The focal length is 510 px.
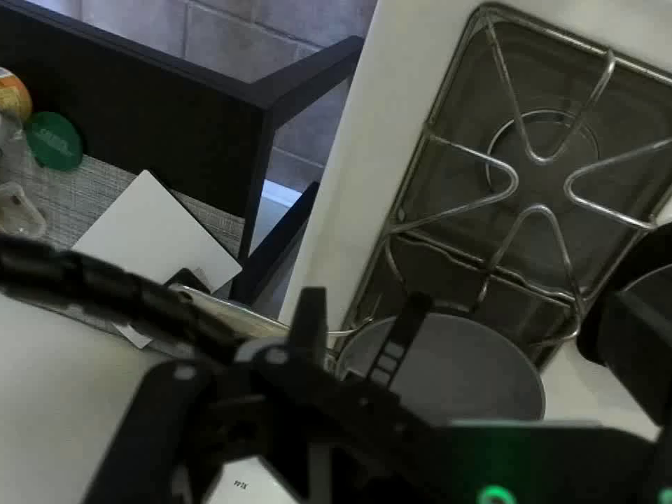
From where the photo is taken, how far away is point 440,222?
1.636ft

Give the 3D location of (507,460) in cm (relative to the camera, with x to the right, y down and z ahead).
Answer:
(2.8, 3.5, 8.4)

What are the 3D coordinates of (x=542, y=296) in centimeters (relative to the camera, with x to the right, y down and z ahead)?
(20.6, 4.4, 50.1)

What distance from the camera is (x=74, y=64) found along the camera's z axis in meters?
0.70

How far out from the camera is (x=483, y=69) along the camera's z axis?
1.372 feet

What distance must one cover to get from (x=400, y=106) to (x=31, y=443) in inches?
25.39

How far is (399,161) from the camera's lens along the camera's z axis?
467 millimetres

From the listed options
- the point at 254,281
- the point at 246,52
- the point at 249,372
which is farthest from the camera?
the point at 246,52

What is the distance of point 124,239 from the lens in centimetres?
79.7

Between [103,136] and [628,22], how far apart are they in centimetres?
65.4

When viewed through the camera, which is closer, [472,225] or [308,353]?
[308,353]

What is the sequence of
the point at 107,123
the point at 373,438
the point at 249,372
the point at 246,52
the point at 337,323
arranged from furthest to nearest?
the point at 246,52
the point at 107,123
the point at 337,323
the point at 249,372
the point at 373,438

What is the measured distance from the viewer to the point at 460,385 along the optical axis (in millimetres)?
500

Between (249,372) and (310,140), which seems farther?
(310,140)

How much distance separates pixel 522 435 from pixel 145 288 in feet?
0.31

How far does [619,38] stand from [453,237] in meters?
0.22

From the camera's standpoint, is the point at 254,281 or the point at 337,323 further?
the point at 254,281

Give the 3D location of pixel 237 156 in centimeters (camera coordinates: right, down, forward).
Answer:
(-13.1, -12.8, 70.0)

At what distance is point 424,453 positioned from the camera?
0.08m

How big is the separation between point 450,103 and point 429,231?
127mm

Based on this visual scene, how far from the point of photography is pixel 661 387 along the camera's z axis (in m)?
0.12

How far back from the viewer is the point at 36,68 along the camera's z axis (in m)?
0.71

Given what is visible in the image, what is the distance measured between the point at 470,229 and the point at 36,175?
26.16 inches
